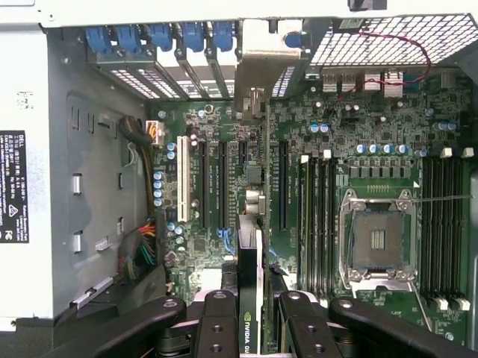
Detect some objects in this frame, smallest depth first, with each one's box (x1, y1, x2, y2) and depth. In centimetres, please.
- blue plastic clip: [181, 22, 205, 52], 18.0 cm
- blue plastic clip: [213, 21, 233, 51], 18.1 cm
- blue plastic clip: [115, 25, 142, 54], 18.2 cm
- blue plastic clip: [149, 24, 173, 51], 18.3 cm
- blue plastic clip: [85, 26, 114, 54], 18.4 cm
- multicolored cable bundle: [118, 222, 157, 280], 25.5 cm
- black ram slot: [420, 157, 465, 300], 29.3 cm
- white pci slot: [177, 136, 190, 222], 29.4 cm
- black ram slot: [238, 141, 248, 166], 29.7 cm
- green motherboard: [150, 78, 471, 345], 29.7 cm
- black ram slot: [279, 141, 288, 230], 29.8 cm
- black ram slot: [218, 142, 229, 229], 29.8 cm
- black ram slot: [325, 160, 336, 295], 29.9 cm
- black ram slot: [297, 164, 306, 289], 29.9 cm
- black ram slot: [199, 142, 210, 228], 29.9 cm
- black ram slot: [306, 158, 317, 292], 30.0 cm
- black ram slot: [314, 160, 327, 295], 30.1 cm

